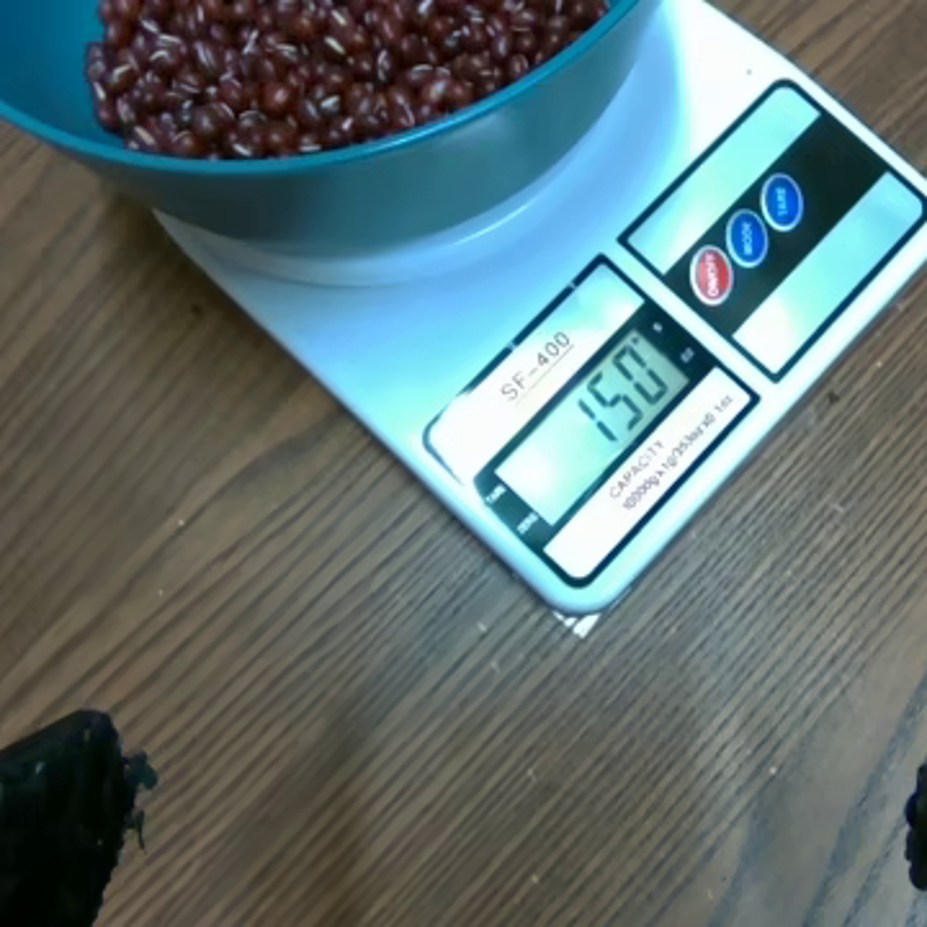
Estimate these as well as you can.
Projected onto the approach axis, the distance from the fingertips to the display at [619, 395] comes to 5 inches.
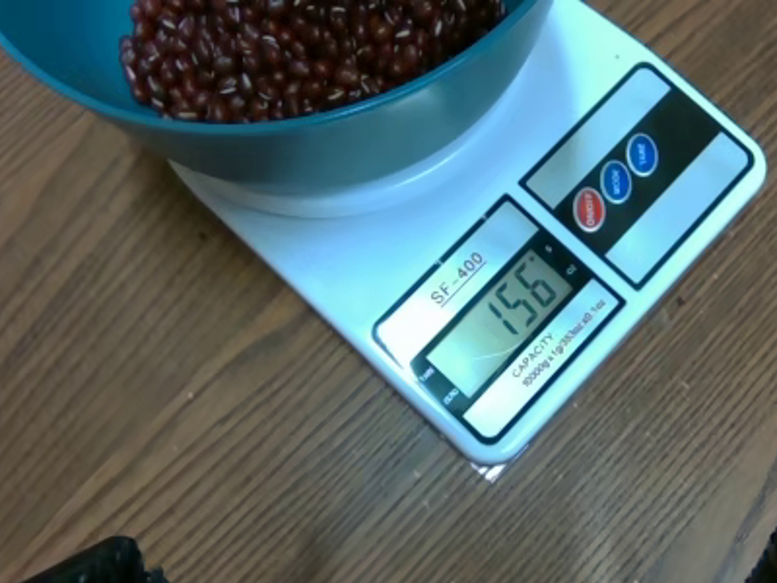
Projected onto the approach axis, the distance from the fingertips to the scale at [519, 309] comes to 5 inches.
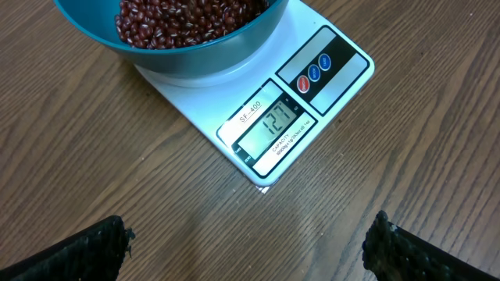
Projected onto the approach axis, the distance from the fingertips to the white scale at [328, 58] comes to 6 inches.
